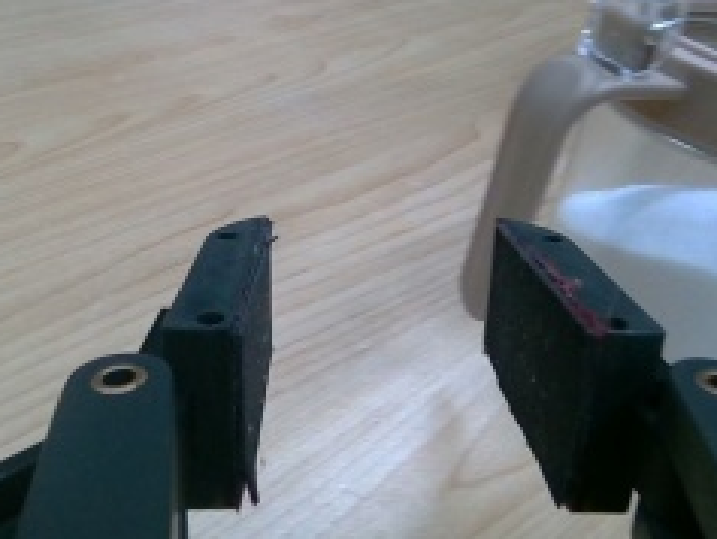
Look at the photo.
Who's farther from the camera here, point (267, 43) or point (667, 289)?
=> Point (267, 43)
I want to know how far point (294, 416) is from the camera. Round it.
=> Around 0.17 m
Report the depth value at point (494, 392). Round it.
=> Around 0.19 m
